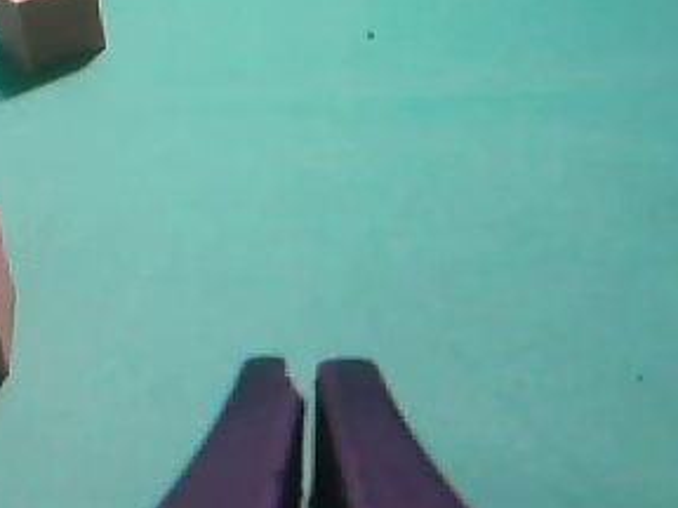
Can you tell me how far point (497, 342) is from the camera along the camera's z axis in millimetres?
278

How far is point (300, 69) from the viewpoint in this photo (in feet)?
1.16

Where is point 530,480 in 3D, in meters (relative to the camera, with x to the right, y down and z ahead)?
(0.040, 0.047, 0.252)

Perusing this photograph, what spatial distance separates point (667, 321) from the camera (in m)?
0.28

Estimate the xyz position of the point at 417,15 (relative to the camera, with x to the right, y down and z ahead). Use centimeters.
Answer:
(2.6, -7.8, 37.3)

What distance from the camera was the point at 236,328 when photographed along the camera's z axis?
0.924 ft

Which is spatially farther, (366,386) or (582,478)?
(582,478)

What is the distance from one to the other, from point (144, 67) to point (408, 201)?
10.1 centimetres

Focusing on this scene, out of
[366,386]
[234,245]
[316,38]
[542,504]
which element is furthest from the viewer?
[316,38]

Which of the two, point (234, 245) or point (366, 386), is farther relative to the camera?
point (234, 245)

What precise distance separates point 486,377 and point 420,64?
0.12 m

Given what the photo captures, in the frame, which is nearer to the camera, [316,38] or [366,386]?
[366,386]

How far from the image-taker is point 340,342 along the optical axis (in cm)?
27.8

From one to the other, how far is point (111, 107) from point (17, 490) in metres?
0.13

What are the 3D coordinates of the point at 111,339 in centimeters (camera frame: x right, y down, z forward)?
(-5.4, 2.0, 28.0)

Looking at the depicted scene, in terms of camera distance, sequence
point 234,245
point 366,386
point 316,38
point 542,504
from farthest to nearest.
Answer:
point 316,38
point 234,245
point 542,504
point 366,386

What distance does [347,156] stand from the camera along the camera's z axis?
32.4 centimetres

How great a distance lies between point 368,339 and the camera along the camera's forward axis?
0.28m

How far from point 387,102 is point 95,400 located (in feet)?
0.42

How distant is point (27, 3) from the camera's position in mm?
335

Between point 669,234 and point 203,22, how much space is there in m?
0.16

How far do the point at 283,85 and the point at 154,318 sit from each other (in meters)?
0.10

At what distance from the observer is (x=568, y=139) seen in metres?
0.33
